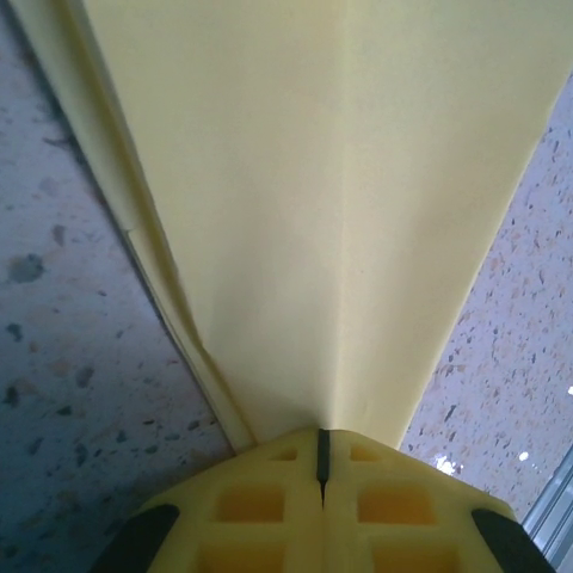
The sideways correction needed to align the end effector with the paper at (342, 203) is 0.003 meters to the right.
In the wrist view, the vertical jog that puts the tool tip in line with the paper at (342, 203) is 0.048 meters up.
